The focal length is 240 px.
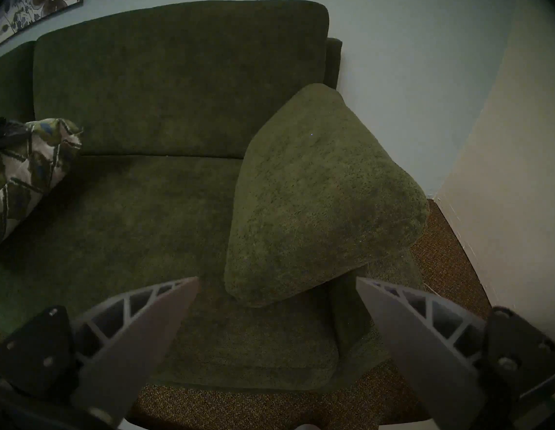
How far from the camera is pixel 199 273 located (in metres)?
0.42

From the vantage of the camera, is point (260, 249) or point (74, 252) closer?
point (260, 249)

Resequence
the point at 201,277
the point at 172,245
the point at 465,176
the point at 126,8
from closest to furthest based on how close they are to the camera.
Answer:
the point at 201,277 → the point at 172,245 → the point at 126,8 → the point at 465,176

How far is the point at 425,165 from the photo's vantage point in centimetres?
129.1

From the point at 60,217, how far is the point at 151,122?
35.9 centimetres

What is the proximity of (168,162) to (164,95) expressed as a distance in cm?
19.1

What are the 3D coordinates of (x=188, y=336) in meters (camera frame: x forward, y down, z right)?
(0.358, 0.194, -0.142)

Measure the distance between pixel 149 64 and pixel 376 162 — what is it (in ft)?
2.21

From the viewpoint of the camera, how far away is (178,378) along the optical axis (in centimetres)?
37.7

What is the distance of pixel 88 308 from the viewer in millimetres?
360

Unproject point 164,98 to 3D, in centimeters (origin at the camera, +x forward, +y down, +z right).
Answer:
(63.2, -33.1, -32.0)

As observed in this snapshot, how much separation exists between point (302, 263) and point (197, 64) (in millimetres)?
612

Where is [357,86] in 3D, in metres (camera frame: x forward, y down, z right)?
(1.012, -0.577, 0.358)

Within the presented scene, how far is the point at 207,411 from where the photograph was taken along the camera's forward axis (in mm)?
663

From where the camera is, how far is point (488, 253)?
101.7 centimetres

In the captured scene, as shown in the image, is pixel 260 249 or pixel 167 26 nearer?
pixel 260 249

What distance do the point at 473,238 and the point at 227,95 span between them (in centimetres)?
136.2

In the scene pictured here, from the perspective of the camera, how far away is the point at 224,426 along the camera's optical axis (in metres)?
0.64

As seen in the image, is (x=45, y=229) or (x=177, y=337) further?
(x=45, y=229)

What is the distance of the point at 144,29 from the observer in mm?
561

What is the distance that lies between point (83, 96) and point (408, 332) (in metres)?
0.93

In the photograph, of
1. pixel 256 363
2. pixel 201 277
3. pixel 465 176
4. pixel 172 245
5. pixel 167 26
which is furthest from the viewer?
pixel 465 176

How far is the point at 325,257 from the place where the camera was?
0.913 feet
